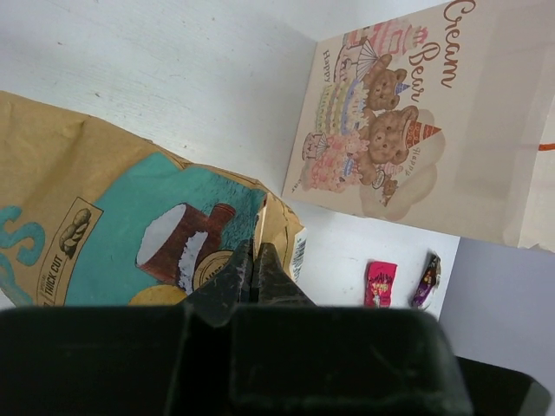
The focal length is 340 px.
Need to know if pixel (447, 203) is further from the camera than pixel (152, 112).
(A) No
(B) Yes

(A) No

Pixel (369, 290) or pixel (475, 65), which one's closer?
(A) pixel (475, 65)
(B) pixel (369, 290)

(A) pixel (475, 65)

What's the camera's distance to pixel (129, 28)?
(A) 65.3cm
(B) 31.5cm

(B) 31.5cm

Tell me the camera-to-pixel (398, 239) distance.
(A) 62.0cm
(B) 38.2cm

(A) 62.0cm

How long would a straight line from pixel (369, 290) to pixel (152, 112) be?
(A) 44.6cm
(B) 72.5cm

(A) 44.6cm

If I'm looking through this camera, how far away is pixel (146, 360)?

3.2cm.

